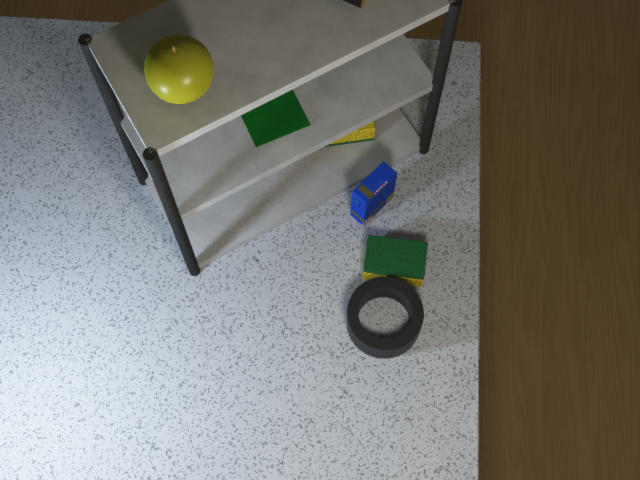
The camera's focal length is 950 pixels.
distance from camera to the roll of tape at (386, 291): 1.36m
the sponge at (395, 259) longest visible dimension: 0.09m
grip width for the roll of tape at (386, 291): 0.11m
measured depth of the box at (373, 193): 1.35m
